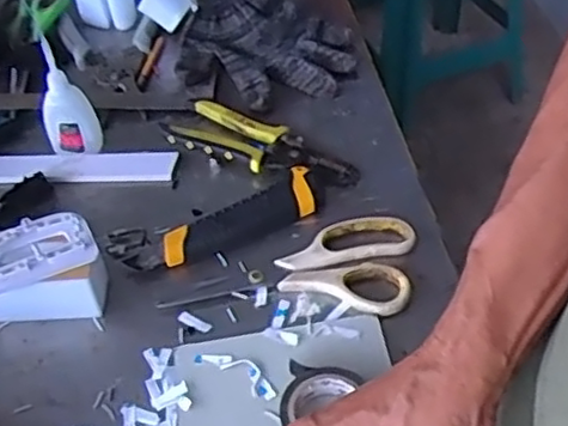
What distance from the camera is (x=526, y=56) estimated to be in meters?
1.903

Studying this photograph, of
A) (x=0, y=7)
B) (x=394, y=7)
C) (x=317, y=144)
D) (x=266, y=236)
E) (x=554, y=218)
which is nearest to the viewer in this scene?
(x=554, y=218)

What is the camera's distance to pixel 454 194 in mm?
1765

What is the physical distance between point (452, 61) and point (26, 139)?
1310 mm

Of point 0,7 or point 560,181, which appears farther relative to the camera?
point 0,7

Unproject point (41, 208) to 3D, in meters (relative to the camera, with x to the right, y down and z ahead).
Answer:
(-0.199, -0.003, 0.628)

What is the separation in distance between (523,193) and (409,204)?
23.8cm

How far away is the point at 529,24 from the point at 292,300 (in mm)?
1555

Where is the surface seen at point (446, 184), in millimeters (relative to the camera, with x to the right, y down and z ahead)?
(373, -65, 1769)

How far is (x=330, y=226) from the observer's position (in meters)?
0.577

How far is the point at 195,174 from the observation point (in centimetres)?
65.5

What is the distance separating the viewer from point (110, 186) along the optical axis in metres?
0.644

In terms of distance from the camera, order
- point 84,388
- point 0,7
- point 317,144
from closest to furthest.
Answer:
1. point 84,388
2. point 317,144
3. point 0,7

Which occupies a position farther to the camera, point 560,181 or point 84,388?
point 84,388

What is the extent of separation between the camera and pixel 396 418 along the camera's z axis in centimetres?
33.3

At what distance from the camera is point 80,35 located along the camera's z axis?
0.785 metres

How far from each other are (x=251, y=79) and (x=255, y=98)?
1.09 inches

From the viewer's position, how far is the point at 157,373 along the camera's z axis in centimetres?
50.7

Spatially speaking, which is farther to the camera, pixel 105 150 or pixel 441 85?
pixel 441 85

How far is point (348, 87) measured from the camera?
2.336 ft

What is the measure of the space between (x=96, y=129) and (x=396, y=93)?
1176 millimetres

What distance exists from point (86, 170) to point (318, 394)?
294 millimetres

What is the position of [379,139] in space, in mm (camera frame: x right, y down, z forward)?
(81, -63, 655)
